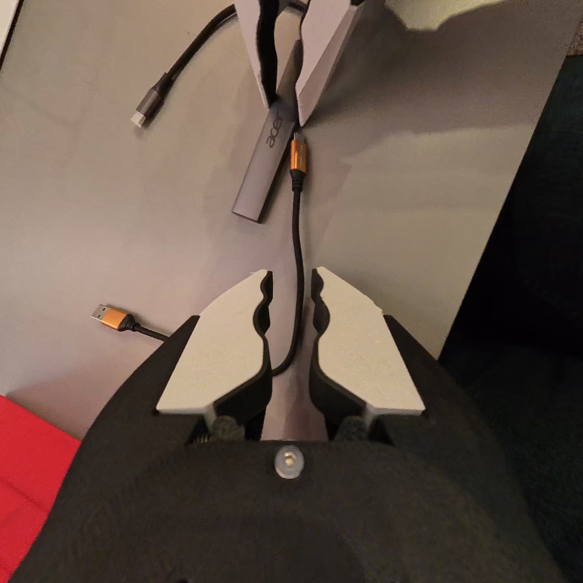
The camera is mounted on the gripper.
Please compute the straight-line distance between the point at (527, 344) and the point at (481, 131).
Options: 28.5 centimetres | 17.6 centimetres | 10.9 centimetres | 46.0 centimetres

17.6 centimetres

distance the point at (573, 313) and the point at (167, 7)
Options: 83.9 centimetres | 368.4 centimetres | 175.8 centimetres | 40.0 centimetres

40.0 centimetres

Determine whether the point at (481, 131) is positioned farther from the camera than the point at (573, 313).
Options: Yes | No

No

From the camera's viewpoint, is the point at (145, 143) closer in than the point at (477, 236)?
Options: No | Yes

No

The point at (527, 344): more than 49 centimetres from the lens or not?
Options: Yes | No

No

